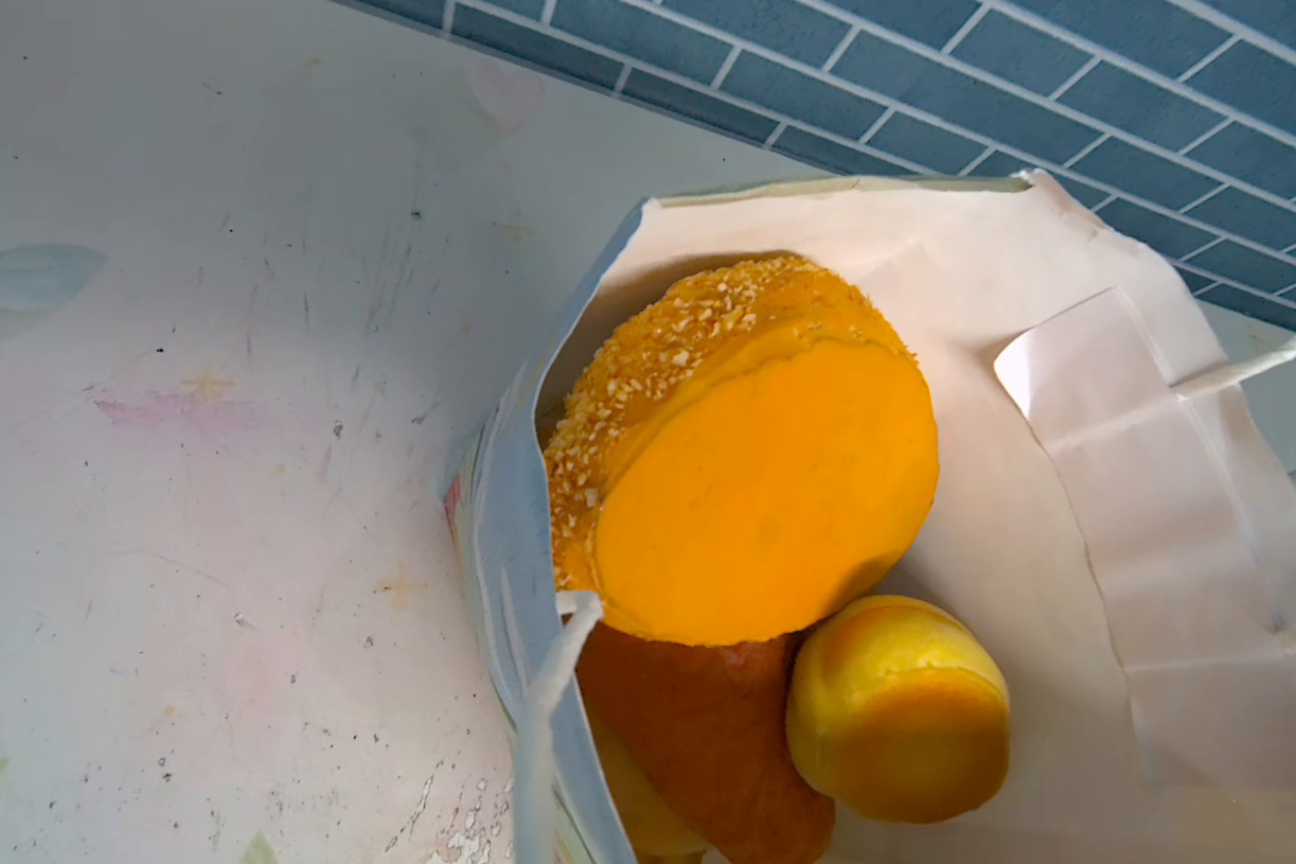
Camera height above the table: 0.381m
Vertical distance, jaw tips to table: 0.281m
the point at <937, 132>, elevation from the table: 0.047m
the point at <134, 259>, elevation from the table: 0.000m
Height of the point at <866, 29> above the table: 0.091m
